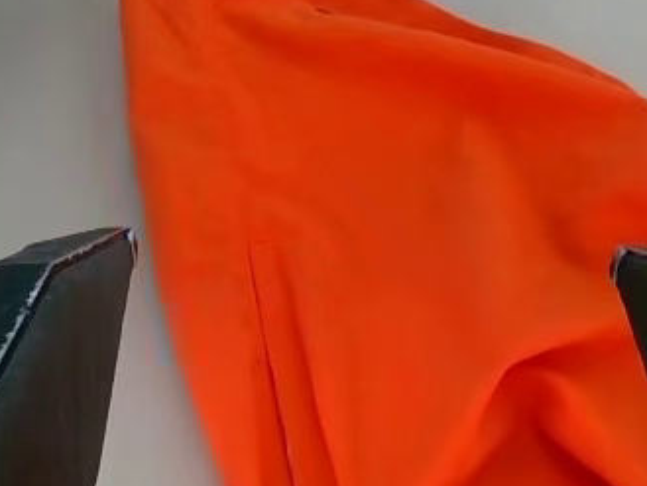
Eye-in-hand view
How far away from the viewer does the orange cloth located at (492, 288) sit (metres)? Maybe 0.269 metres.
Tell me if the surface at (197, 207) is beyond 0.2 metres from the camera. Yes.
Distance between the surface at (250, 364) and the orange cloth located at (492, 288) please
Measure in metres. Best guess: 0.087 metres.
what depth is the surface at (10, 20) at
Measure in metres. Its depth is about 0.320 metres.
Could you figure out which of the surface at (343, 461) and the surface at (164, 132) is farther away? The surface at (164, 132), I'd say.
The surface at (581, 170) or the surface at (250, 364): which one is nearer the camera? The surface at (250, 364), by the look of it.
Has the surface at (166, 221) got more than 0.5 metres of space between it and the camera? No.
